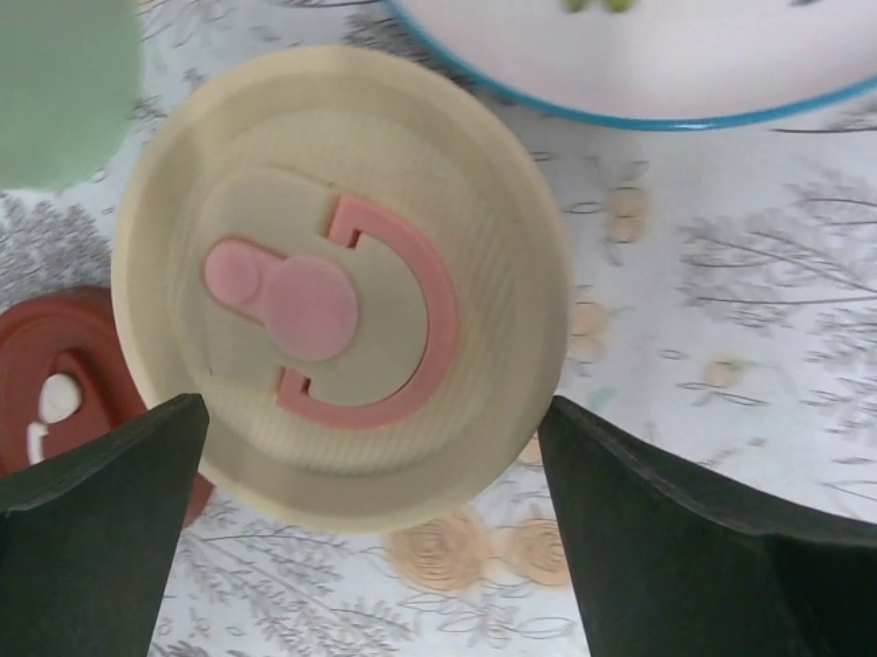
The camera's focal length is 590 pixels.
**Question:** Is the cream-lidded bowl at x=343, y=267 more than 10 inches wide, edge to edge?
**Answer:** No

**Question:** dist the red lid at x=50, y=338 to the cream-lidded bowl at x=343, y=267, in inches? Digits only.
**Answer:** 6.2

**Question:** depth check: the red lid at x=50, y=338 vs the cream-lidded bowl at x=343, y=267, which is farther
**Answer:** red lid

